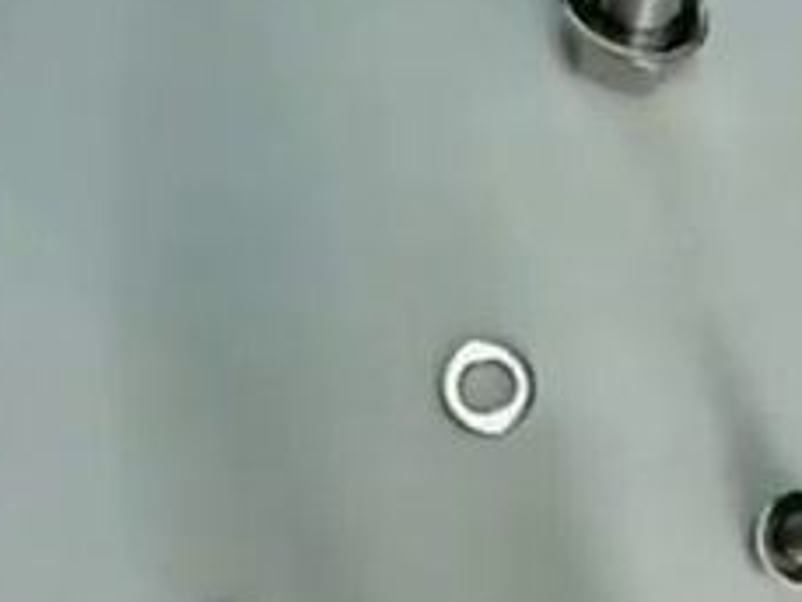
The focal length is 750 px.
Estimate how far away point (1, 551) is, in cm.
13.8
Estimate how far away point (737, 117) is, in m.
0.168
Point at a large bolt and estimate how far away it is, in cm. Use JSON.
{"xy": [635, 19], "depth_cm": 15.3}
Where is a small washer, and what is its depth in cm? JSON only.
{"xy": [478, 351], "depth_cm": 15.1}
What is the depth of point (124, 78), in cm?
17.3
